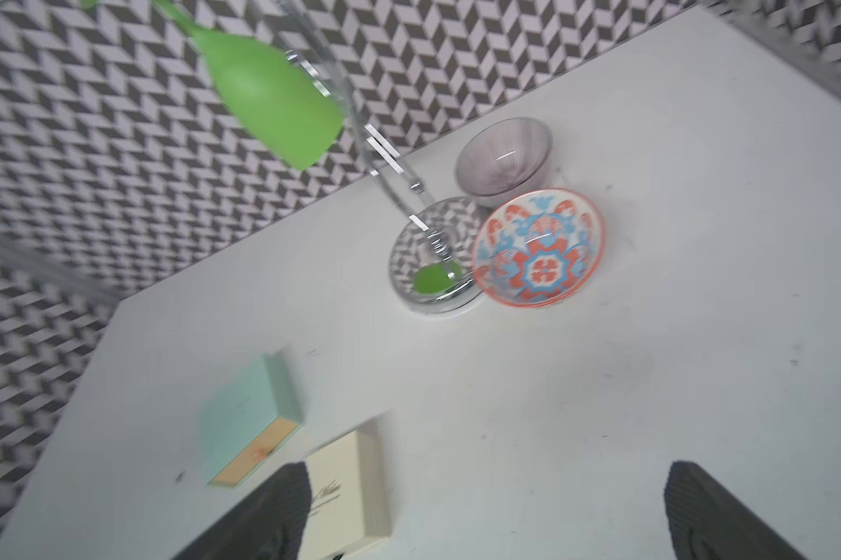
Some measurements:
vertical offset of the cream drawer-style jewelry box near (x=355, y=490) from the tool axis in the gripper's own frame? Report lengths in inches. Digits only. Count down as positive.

+7.8

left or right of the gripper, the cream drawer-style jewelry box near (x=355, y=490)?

left

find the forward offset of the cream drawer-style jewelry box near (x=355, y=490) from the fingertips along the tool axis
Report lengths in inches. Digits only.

4.9

